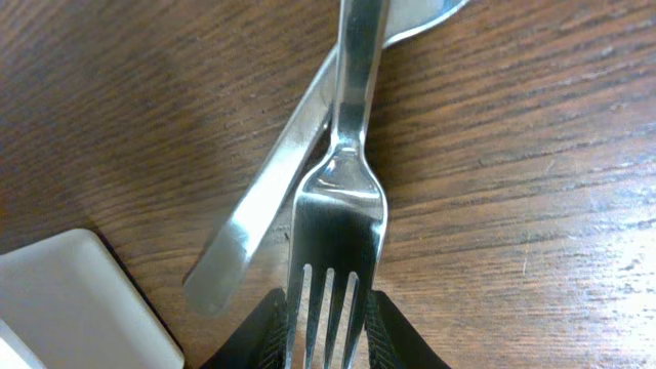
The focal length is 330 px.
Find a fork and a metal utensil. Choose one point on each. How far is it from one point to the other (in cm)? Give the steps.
Fork: at (340, 203), depth ≈ 8.4 cm
Metal utensil: at (212, 281), depth ≈ 12.9 cm
Gap across the image ≈ 5.8 cm
Depth gap = 12.9 − 8.4 = 4.5 cm
Straight-line distance = √(gap across the image² + depth gap²) = √(5.8² + 4.5²) = 7.3 cm
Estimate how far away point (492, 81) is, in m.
0.069
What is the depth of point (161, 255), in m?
0.134
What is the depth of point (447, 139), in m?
0.077
